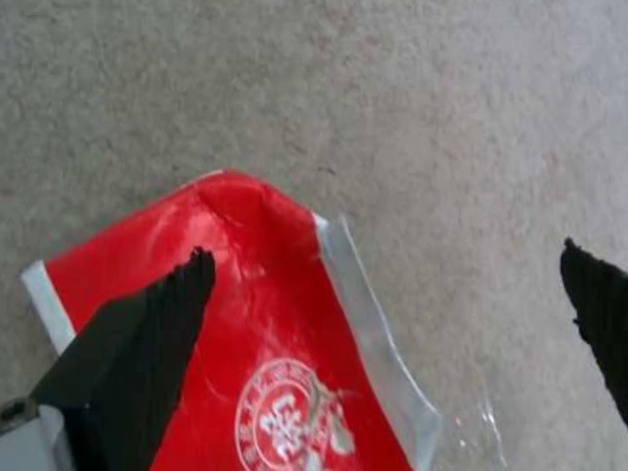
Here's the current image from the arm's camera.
How far from the camera would you say pixel [398, 236] is?
(A) 444 mm
(B) 261 mm
(C) 91 mm
(D) 154 mm
Answer: B
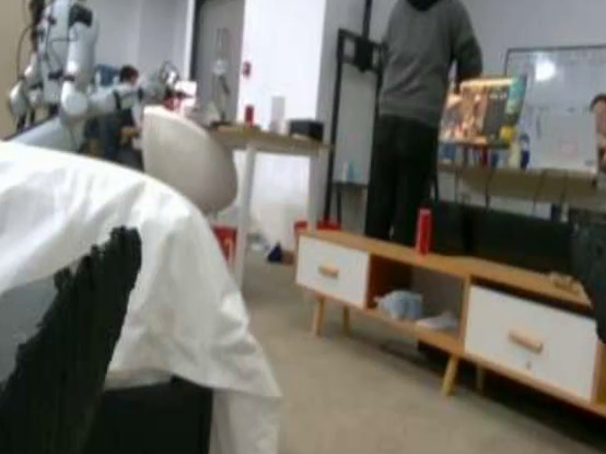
How far from the camera would you say pixel [438, 312] is?
(A) 2087 mm
(B) 3615 mm
(C) 6262 mm
Answer: A
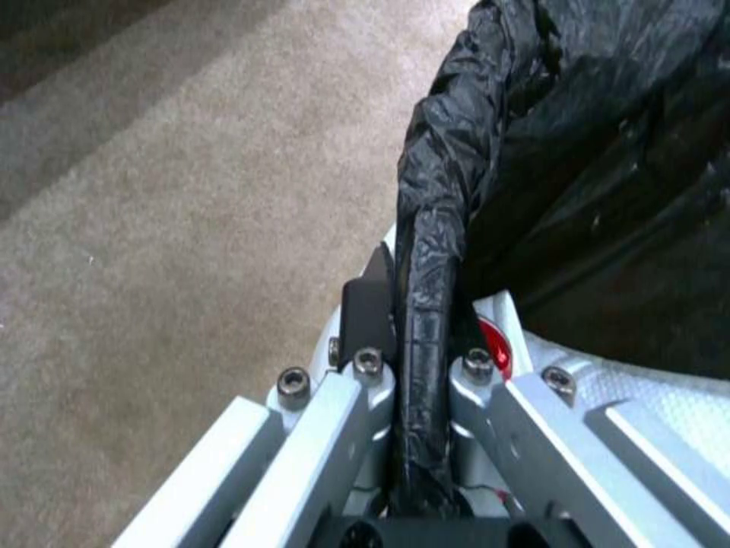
How far from the camera would you say pixel [209, 177] is?
(A) 507 mm
(B) 886 mm
(C) 290 mm
(D) 1549 mm
Answer: A
